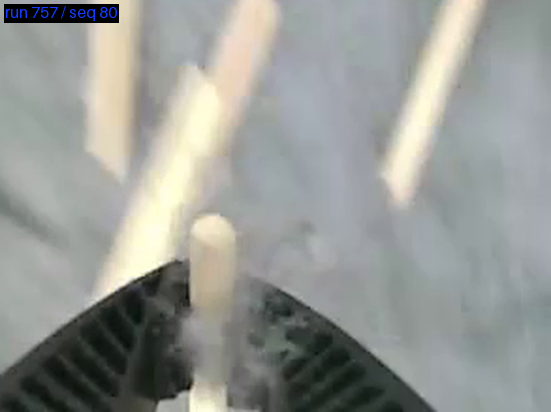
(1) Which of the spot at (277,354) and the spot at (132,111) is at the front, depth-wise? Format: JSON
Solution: {"result": "spot at (277,354)"}
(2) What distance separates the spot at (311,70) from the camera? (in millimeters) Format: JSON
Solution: {"result_mm": 241}
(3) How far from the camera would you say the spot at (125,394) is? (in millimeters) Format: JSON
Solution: {"result_mm": 100}
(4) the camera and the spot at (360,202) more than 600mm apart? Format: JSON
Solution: {"result": false}
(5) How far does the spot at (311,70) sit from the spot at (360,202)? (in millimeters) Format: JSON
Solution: {"result_mm": 40}
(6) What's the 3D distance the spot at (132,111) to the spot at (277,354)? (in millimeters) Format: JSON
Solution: {"result_mm": 148}
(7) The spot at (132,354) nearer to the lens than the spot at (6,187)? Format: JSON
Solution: {"result": true}
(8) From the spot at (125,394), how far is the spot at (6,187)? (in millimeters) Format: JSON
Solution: {"result_mm": 175}
